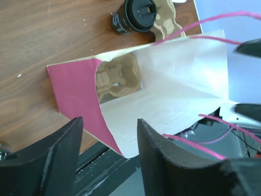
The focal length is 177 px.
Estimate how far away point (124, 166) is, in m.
0.502
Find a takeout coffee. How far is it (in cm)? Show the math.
Location: (137, 11)
Opposite edges: (121, 5), (150, 28)
Apparent size = sqrt((150 - 121)**2 + (28 - 5)**2) = 37 px
Actual size ~ 8.5 cm
Distance = focal length * actual size / apparent size = 177 * 8.5 / 37 = 40.7 cm
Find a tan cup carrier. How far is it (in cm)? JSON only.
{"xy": [165, 5], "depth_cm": 50.1}
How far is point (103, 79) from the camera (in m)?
0.457
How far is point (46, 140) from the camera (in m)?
0.089
